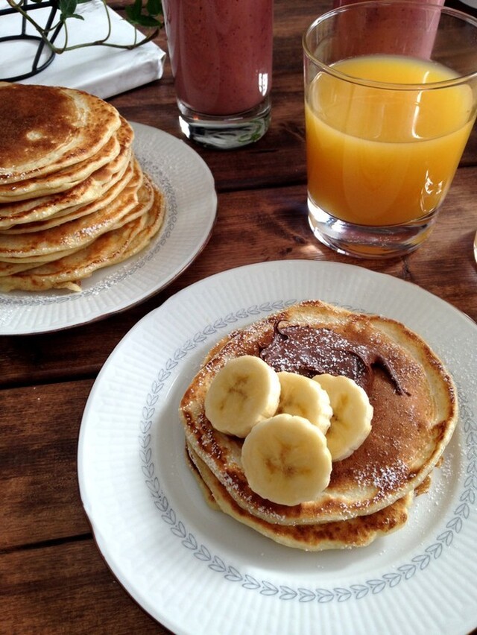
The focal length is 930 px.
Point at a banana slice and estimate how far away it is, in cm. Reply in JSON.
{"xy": [286, 460], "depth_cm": 34.6}
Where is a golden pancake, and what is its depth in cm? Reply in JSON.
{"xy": [390, 394], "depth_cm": 38.6}
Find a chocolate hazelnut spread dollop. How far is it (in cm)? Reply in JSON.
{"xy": [326, 355], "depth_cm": 39.6}
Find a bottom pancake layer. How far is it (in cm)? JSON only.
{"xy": [304, 532], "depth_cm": 35.5}
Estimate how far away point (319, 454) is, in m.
0.344
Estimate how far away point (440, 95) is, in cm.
41.8
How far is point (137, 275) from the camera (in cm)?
46.0
